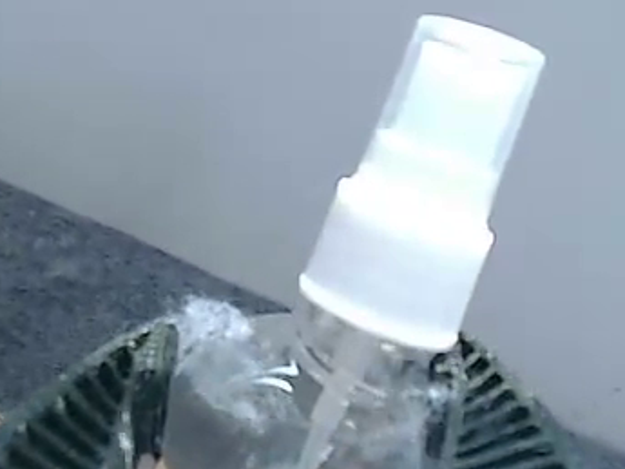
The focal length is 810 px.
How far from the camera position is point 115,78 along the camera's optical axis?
264 millimetres

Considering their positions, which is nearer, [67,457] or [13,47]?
[67,457]

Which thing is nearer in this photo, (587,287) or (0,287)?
(0,287)

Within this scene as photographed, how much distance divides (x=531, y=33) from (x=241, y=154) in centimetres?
9.8

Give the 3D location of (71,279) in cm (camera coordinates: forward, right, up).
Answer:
(25.9, -7.7, -1.5)

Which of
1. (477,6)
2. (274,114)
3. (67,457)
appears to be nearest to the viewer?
(67,457)

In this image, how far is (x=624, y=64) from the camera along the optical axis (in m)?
0.24

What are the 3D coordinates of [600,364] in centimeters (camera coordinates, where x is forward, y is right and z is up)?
(29.1, 9.8, -4.4)

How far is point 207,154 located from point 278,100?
3.2cm

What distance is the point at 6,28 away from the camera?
0.854 ft

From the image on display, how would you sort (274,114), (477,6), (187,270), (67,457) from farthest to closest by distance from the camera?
(187,270), (274,114), (477,6), (67,457)

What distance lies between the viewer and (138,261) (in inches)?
11.02

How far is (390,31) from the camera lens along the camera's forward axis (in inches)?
9.68

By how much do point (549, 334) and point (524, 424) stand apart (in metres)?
0.19

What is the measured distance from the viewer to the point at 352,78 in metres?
0.25

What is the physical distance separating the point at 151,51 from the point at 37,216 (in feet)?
0.23

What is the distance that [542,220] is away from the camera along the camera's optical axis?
0.27m

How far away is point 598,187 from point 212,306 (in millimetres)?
129

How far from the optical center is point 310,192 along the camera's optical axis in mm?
275

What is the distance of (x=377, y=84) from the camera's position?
254 mm

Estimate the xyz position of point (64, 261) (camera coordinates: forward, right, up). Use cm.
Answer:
(26.5, -8.2, -0.9)

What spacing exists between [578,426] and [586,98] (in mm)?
122

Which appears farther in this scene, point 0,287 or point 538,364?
point 538,364
